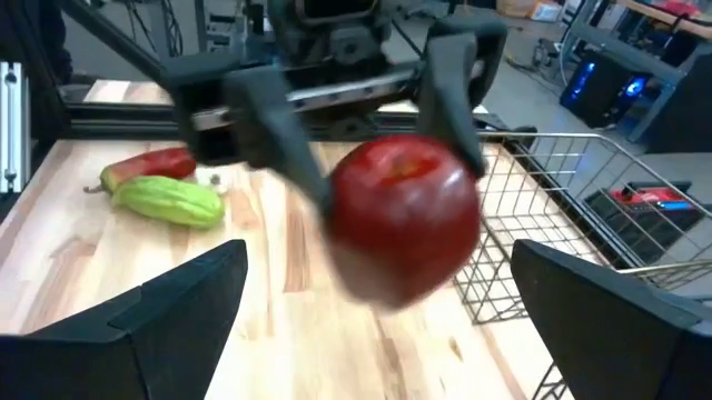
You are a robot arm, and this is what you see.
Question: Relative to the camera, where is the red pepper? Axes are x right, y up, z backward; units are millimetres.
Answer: -234, 44, -458

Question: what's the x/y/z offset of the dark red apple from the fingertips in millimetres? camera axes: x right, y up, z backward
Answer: 8, 11, -29

